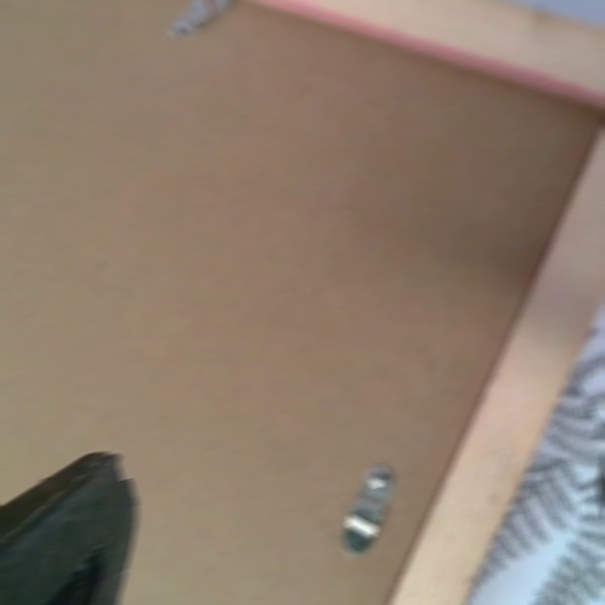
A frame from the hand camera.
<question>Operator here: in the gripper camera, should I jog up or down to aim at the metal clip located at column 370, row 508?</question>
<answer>down</answer>
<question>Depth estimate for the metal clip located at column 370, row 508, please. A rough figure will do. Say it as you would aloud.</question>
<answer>seven inches</answer>
